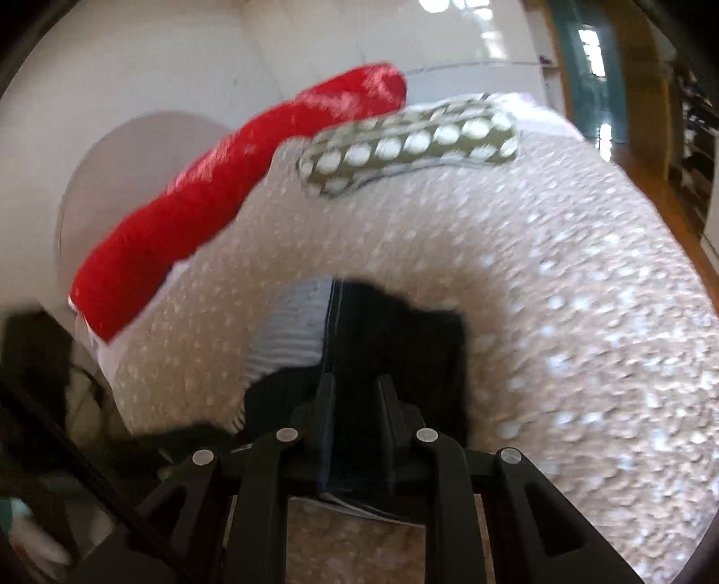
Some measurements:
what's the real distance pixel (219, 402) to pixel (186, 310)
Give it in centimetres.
roughly 22.4cm
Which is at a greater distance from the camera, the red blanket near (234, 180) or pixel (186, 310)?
the red blanket near (234, 180)
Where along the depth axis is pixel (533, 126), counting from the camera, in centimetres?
roughly 49.9cm
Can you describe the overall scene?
The photo shows a bed with a bumpy, light-coloured cover, seen from behind a black gripper. A long red roll and a green cushion-like item with white dots lie toward the far end, and a dark piece of fabric with a striped part is near the gripper. White walls are behind the bed, and a doorway is visible at the upper right.
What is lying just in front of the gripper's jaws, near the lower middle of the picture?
A dark piece of folded fabric
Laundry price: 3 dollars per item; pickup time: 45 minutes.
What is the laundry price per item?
3 dollars
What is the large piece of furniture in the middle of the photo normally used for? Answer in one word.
Sleeping
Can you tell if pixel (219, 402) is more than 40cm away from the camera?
no
